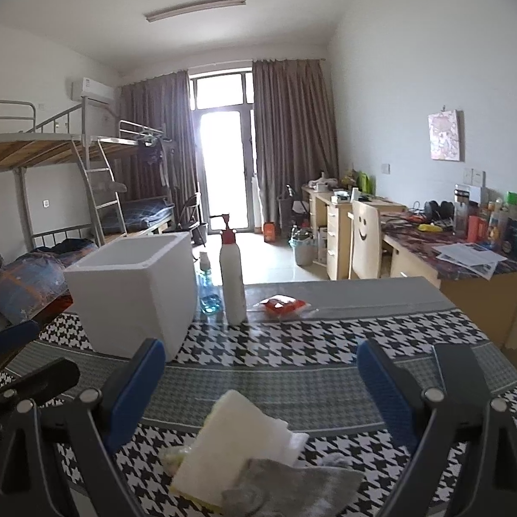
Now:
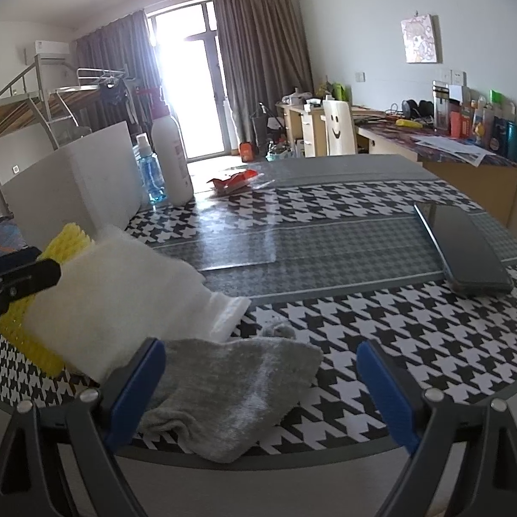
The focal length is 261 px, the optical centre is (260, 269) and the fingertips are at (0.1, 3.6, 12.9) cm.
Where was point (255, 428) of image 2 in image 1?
out of view
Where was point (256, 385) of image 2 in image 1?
[323, 494]
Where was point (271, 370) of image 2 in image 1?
[335, 486]
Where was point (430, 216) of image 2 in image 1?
[443, 358]
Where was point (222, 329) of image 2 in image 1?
[292, 455]
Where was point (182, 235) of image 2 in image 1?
[244, 362]
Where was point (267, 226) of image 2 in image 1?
[318, 365]
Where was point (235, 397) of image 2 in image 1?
[309, 501]
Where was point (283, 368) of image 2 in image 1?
[342, 485]
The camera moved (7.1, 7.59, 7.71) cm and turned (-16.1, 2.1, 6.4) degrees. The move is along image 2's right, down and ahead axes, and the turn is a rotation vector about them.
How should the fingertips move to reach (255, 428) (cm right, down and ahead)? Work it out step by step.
Match in image 1: out of view, so can't triangulate
Depth by eye: about 11.8 cm
Right of the camera: about -0.2 cm
Down from the camera: about 8.3 cm
From the fingertips = (right, down, depth) - fingertips = (-0.2, 8.3, 11.8) - (0.1, 3.6, 12.9) = (-0.3, 4.7, -1.1) cm
Between the fingers? no
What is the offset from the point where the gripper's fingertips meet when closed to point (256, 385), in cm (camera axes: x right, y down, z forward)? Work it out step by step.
Match in image 1: (323, 494)
Lens distortion: too large to triangulate
Depth by eye: about 13.6 cm
Right of the camera: about -0.2 cm
Down from the camera: about 6.5 cm
From the fingertips = (right, down, depth) - fingertips = (-0.2, 6.5, 13.6) - (0.1, 3.6, 12.9) = (-0.3, 2.9, 0.7) cm
Between the fingers? no
